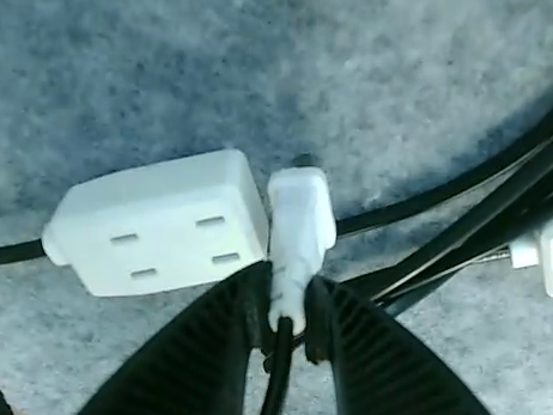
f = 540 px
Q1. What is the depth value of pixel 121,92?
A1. about 13.8 centimeters

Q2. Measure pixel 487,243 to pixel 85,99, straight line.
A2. about 11.2 centimeters

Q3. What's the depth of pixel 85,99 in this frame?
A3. about 14.0 centimeters

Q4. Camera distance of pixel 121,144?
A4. about 14.7 centimeters

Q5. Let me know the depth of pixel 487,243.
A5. about 14.4 centimeters

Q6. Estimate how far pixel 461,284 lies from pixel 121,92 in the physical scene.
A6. about 11.6 centimeters

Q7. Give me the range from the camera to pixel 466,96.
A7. about 13.2 centimeters

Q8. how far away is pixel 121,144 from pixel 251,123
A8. about 3.5 centimeters

